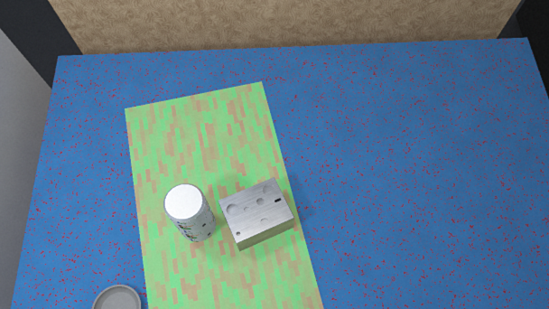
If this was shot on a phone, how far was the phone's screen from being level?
28 degrees
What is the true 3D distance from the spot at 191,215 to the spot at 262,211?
12.9cm
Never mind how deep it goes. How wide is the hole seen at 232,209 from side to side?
2.2cm
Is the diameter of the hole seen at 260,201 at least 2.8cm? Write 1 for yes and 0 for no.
0
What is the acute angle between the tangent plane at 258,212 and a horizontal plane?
0 degrees
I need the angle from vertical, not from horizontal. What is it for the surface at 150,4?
0 degrees
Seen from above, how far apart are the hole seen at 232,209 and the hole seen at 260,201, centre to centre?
5.0cm
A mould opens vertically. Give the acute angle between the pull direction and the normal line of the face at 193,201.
0 degrees
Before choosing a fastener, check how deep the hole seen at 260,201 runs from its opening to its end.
1.0cm
